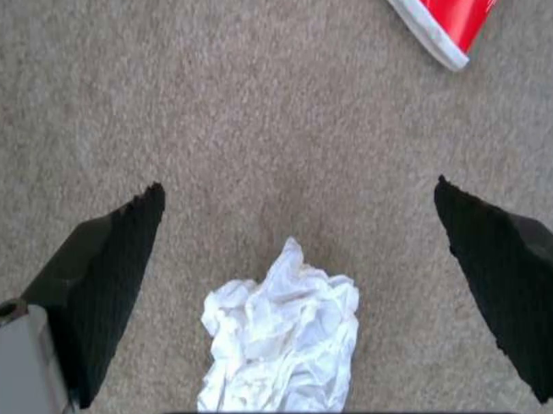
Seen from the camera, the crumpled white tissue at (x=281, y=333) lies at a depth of 170 millimetres.
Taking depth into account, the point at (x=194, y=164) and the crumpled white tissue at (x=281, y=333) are 84 millimetres apart.
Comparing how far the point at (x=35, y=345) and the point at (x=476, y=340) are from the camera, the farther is the point at (x=476, y=340).
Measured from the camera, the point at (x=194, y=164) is 187 millimetres away.
